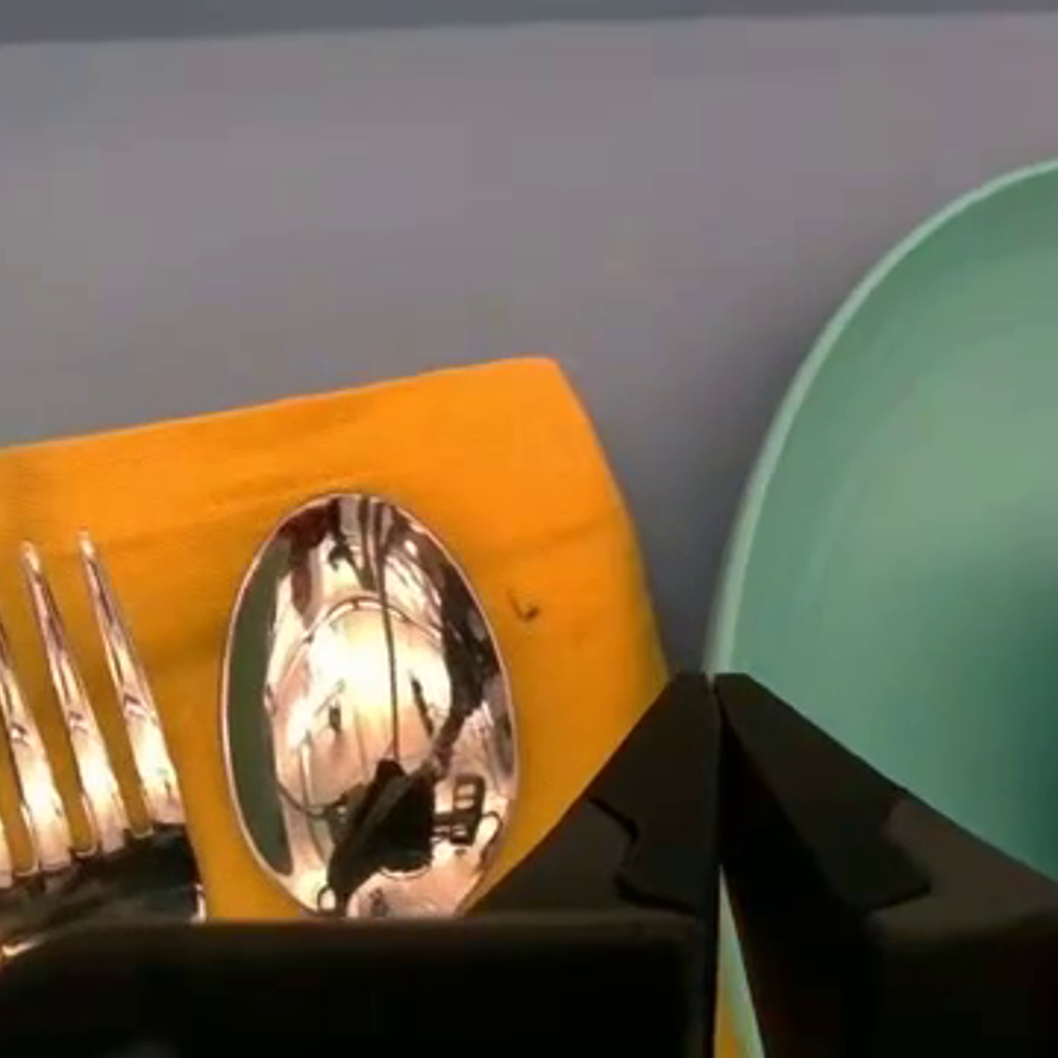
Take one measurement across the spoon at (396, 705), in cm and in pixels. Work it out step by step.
Physical size ≈ 4.0 cm
Edges: (224, 705), (512, 705)
Size in pixels = 512 - 224 = 288 px
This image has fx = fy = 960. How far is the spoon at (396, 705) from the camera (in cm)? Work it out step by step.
Depth = focal length * physical size / size in pixels = 960 * 4.0 / 288 = 13.3 cm
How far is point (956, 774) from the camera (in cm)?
18.3
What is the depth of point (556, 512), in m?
0.152
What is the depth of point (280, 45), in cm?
16.9
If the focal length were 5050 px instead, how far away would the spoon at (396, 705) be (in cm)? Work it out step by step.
Depth = focal length * physical size / size in pixels = 5050 * 4.0 / 288 = 70.1 cm
